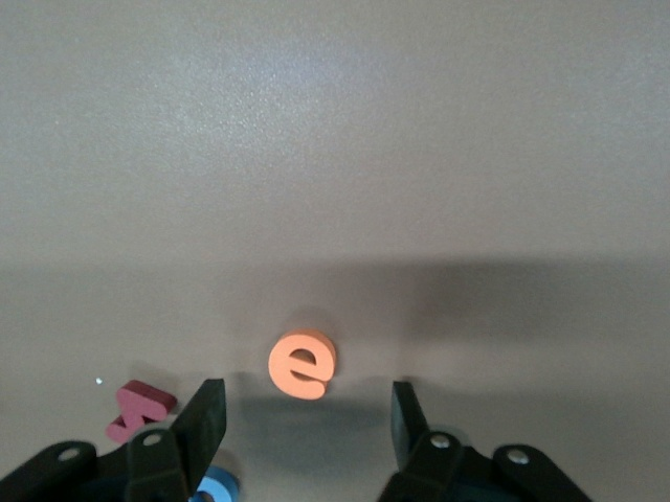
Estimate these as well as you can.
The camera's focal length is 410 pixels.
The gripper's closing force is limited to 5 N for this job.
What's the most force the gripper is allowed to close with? 5 N
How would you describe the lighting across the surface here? Dim and uneven, with soft shadows
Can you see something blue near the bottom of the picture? Yes, part of a blue object is visible near the bottom.
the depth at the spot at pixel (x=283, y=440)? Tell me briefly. Roughly 16.9 cm.
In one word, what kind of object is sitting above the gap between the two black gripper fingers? Letter
